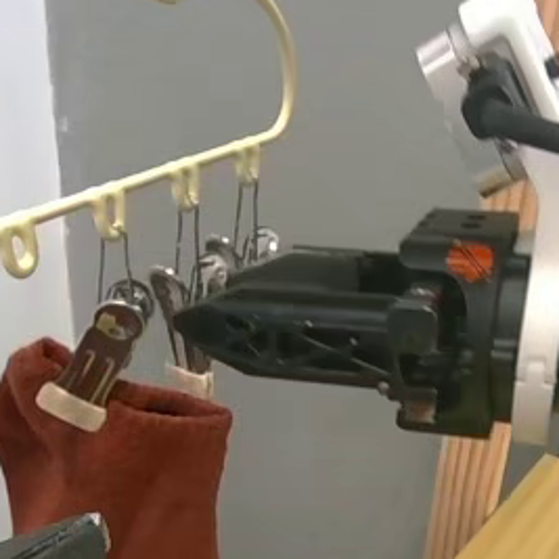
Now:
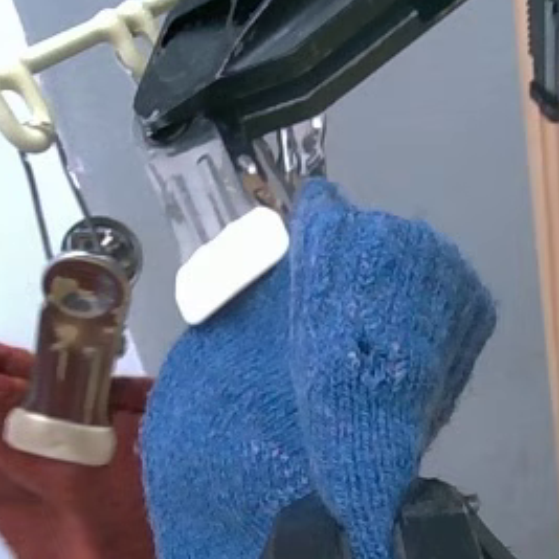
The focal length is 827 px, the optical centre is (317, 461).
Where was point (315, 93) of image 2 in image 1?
moved
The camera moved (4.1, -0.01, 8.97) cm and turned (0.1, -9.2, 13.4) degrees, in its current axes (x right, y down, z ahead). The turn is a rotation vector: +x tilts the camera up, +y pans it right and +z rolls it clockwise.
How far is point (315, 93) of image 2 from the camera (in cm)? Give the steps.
In image 1: it moved, so can't triangulate
Depth: about 14.8 cm
